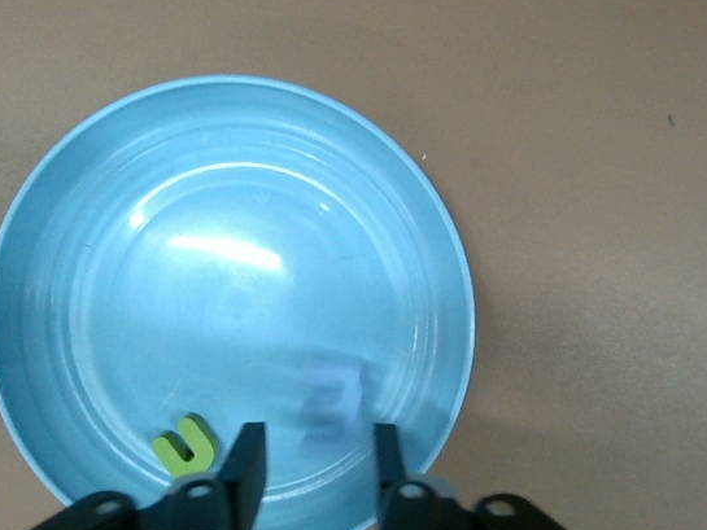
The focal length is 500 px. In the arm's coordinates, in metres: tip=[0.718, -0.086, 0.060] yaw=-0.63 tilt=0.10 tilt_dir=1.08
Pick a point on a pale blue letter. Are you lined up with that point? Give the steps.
Pale blue letter: at (330, 403)
Going straight down, the gripper lands at: (328, 422)
Error right in the picture ≈ 0.001 m
Error up in the picture ≈ 0.008 m
Picture right, in the arm's axes = (cos(yaw), sin(yaw)) = (cos(-0.63), sin(-0.63)) = (0.808, -0.589)
Picture up, in the arm's axes = (-sin(yaw), cos(yaw)) = (0.589, 0.808)
Move = error right × picture right + error up × picture up = 0.001 × (0.808, -0.589) + 0.008 × (0.589, 0.808) = (0.006, 0.006) m
New position = tip + move = (0.718, -0.086) + (0.006, 0.006) = (0.724, -0.080) m
Length of the move = √(0.006² + 0.006²) = 0.008 m
Lined up (within 0.02 m)? 0.008 < 0.02, so yes
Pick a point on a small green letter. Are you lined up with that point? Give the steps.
Small green letter: at (183, 445)
Going straight down, the gripper lands at: (328, 422)
Error right in the picture ≈ -0.065 m
Error up in the picture ≈ -0.010 m
Picture right, in the arm's axes = (cos(yaw), sin(yaw)) = (cos(-0.63), sin(-0.63)) = (0.808, -0.589)
Picture up, in the arm's axes = (-sin(yaw), cos(yaw)) = (0.589, 0.808)
Move = error right × picture right + error up × picture up = -0.065 × (0.808, -0.589) + (-0.010) × (0.589, 0.808) = (-0.058, 0.030) m
New position = tip + move = (0.718, -0.086) + (-0.058, 0.030) = (0.660, -0.056) m
Length of the move = √((-0.058)² + 0.030²) = 0.065 m
Lined up (within 0.02 m)? 0.065 ≥ 0.02, so no
